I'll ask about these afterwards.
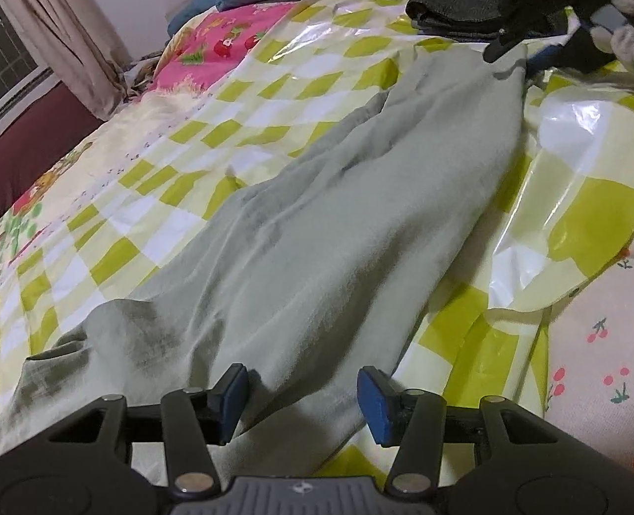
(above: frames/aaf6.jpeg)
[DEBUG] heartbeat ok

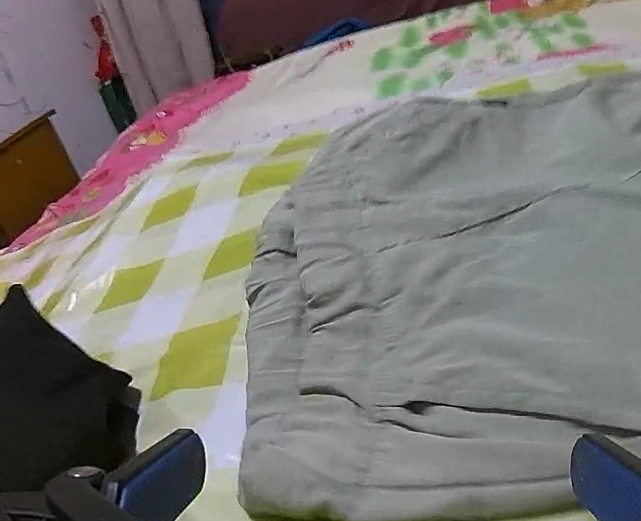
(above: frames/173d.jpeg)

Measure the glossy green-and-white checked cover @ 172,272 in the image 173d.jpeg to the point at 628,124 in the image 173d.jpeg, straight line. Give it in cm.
36.0 centimeters
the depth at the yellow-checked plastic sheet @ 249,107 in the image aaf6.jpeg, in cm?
50.9 centimeters
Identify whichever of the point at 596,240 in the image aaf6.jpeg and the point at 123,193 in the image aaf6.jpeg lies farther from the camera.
The point at 123,193 in the image aaf6.jpeg
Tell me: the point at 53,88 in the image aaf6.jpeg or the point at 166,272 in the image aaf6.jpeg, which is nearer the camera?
The point at 166,272 in the image aaf6.jpeg
